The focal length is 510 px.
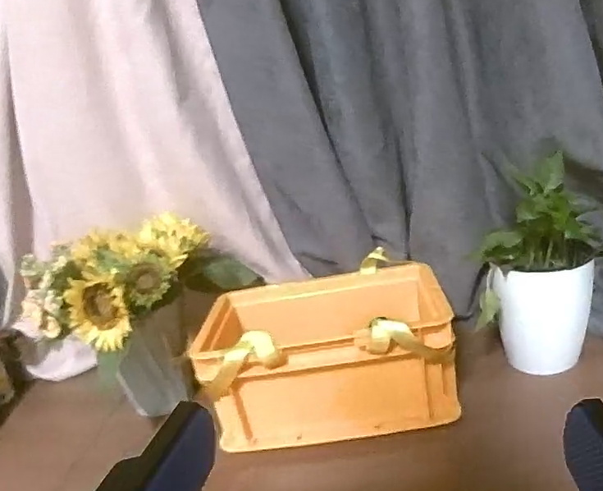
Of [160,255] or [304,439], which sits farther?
[160,255]

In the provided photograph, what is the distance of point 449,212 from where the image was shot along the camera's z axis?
670 millimetres

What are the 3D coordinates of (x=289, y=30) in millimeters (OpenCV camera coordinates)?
(-25, -292, 648)

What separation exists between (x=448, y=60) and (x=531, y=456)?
1.594ft

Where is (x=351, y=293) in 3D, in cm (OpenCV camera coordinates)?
(6.7, 6.5, 67.7)

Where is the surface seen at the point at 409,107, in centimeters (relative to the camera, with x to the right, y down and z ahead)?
(13.7, -18.1, 63.1)

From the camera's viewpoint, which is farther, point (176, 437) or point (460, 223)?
point (460, 223)

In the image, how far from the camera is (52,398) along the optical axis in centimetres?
78.2

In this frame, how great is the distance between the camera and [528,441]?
480mm

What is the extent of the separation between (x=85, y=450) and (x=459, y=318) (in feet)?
1.96

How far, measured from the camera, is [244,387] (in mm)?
548

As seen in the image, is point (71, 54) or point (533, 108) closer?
point (533, 108)

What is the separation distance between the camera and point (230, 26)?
675 millimetres

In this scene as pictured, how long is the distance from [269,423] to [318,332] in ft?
0.55

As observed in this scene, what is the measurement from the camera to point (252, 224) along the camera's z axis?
2.519 feet

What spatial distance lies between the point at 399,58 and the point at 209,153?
304 mm

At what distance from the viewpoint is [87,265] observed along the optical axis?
584 millimetres

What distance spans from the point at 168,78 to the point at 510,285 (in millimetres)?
539

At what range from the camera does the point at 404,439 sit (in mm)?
537

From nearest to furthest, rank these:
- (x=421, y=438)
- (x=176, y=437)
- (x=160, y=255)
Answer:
(x=176, y=437), (x=421, y=438), (x=160, y=255)

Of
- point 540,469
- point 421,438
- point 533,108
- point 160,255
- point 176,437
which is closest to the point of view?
point 176,437

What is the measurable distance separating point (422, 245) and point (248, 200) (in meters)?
0.27

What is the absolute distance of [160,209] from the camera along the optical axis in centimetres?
76.9
